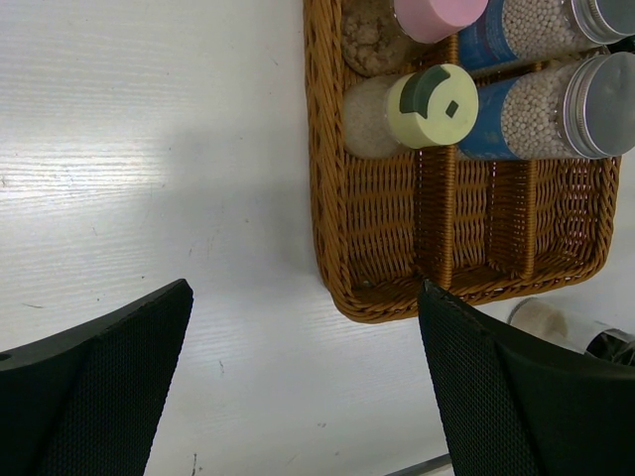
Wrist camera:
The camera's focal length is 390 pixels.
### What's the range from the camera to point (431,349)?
Around 131 millimeters

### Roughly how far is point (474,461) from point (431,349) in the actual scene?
Around 40 millimeters

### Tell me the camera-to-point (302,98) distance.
Around 316 millimeters

